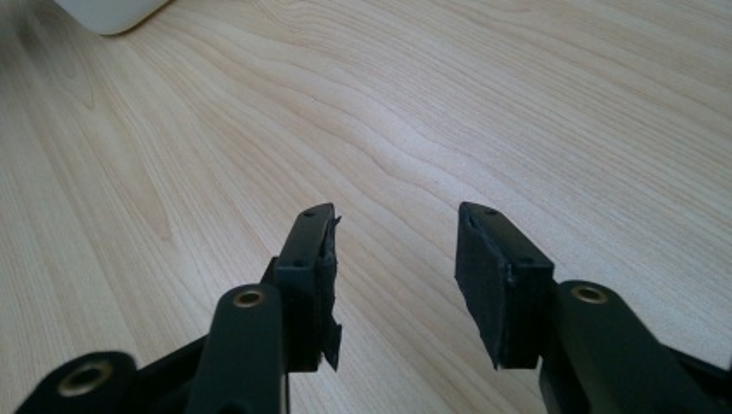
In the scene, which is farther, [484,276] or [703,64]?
[703,64]

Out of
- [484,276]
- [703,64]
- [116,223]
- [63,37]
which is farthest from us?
[63,37]

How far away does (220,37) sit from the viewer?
0.263 m

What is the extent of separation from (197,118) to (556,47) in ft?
0.693

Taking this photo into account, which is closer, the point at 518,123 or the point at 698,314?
the point at 698,314

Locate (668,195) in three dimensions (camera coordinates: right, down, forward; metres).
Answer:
(0.128, -0.005, 0.156)

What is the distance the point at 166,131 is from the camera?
233 mm

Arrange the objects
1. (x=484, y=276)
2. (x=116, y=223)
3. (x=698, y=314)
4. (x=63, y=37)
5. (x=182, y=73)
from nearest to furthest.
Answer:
1. (x=484, y=276)
2. (x=698, y=314)
3. (x=116, y=223)
4. (x=182, y=73)
5. (x=63, y=37)

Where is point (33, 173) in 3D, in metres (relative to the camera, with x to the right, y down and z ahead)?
(-0.218, -0.023, 0.245)

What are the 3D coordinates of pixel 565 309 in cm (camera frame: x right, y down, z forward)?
(3.6, 1.8, 6.6)

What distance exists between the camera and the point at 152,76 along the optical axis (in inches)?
10.24

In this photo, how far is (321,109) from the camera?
21.3 centimetres

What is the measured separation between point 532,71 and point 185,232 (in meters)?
0.201

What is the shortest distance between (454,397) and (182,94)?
23.8cm

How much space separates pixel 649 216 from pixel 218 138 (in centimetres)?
22.0

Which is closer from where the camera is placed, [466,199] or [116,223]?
[466,199]

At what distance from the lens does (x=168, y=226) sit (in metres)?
0.201

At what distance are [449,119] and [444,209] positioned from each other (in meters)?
0.051

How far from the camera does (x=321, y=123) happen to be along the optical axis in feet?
0.686

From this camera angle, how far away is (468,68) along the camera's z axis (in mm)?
205

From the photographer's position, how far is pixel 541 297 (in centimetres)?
7.2

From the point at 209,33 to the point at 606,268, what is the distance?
0.925ft

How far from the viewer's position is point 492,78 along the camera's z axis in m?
0.199
